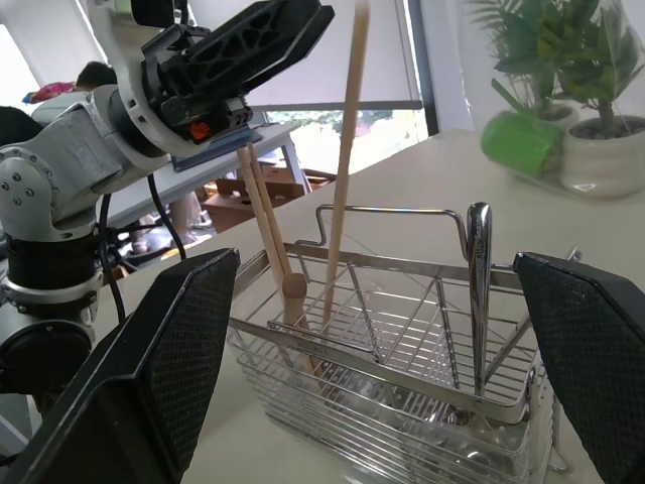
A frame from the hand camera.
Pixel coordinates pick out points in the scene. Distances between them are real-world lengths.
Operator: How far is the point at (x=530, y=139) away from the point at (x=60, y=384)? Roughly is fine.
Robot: 58 centimetres.
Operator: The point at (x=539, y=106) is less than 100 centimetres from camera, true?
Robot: Yep.
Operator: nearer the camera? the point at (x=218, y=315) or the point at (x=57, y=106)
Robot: The point at (x=218, y=315).
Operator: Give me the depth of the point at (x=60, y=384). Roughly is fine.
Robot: 29 centimetres.
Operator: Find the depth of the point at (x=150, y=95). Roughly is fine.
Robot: 21 centimetres.
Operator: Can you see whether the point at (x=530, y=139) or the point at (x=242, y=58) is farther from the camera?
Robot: The point at (x=530, y=139).
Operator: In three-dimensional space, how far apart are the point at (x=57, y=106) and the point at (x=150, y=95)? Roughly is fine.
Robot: 10 centimetres.
